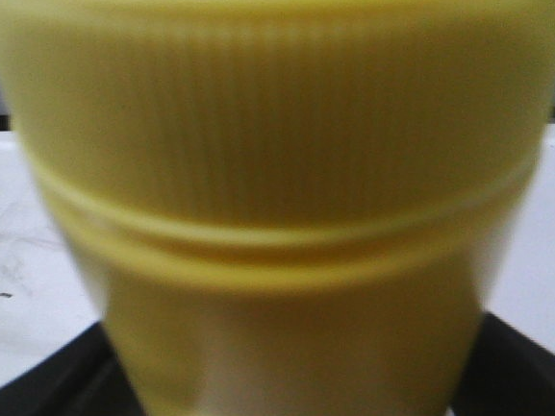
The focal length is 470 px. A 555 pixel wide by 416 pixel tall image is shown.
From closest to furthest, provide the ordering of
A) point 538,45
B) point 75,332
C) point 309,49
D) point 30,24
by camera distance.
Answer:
point 309,49, point 30,24, point 538,45, point 75,332

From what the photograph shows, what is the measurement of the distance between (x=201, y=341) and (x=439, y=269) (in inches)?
1.90

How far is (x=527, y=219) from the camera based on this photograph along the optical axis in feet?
0.812

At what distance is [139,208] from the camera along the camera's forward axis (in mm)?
90

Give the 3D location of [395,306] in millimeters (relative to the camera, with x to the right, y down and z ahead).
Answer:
(21, 18, 85)

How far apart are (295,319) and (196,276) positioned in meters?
0.019

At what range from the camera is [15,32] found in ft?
0.320

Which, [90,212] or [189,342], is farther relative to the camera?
[90,212]

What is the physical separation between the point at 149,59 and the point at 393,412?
0.249ft

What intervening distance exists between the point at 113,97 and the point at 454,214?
71 millimetres

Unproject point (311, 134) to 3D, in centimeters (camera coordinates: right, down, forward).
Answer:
(0.5, -1.2, 7.7)

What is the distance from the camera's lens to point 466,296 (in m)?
0.098

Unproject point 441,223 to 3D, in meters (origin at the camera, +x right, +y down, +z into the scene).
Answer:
(0.034, 0.003, 0.098)

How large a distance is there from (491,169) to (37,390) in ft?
0.324

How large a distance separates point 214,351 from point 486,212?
0.068m

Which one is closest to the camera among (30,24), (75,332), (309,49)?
(309,49)

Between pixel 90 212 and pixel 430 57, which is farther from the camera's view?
pixel 90 212

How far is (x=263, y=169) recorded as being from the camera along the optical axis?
7.9 centimetres

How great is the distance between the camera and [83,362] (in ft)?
0.276

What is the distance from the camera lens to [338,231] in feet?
0.287

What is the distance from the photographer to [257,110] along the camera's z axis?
0.075 meters

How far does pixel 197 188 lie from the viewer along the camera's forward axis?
8.2 centimetres
